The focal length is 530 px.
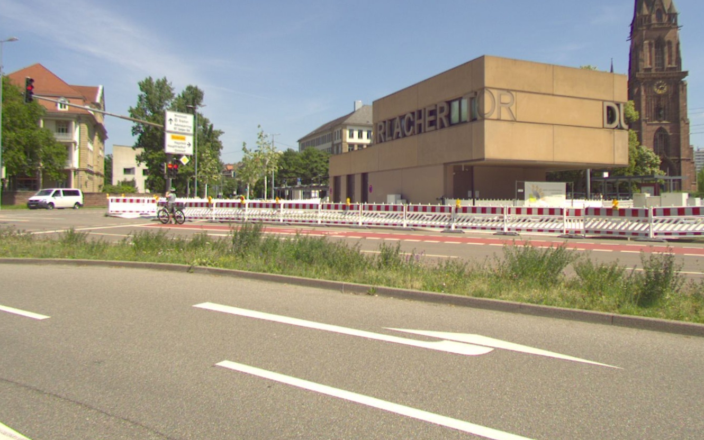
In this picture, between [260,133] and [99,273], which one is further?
[260,133]

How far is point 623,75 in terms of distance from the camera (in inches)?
1045

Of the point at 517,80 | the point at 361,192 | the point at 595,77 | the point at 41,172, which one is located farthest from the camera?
the point at 41,172

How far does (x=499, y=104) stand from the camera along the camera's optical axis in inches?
937

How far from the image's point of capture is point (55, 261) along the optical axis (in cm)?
1082

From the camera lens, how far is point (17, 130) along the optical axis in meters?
73.5

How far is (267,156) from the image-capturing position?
112ft

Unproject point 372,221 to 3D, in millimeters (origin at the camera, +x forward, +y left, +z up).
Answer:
(26769, -1077, -45)

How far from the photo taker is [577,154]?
25473mm

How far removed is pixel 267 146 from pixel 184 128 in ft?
18.7

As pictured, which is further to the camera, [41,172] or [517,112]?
[41,172]

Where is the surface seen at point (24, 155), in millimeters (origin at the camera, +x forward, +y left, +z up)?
(74064, 44666, 8685)

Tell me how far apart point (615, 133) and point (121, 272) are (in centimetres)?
2495

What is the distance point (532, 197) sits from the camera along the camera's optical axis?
2561cm

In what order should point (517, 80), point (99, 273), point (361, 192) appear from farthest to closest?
point (361, 192), point (517, 80), point (99, 273)

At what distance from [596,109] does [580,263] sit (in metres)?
21.3

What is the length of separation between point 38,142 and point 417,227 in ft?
238

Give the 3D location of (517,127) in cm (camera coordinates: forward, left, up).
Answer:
(2403, -775, 417)

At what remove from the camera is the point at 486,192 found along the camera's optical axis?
2784cm

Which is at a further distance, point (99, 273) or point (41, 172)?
point (41, 172)

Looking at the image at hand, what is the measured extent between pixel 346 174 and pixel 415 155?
1105cm

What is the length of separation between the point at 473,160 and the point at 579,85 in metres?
6.91

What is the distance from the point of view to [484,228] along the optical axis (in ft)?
65.8
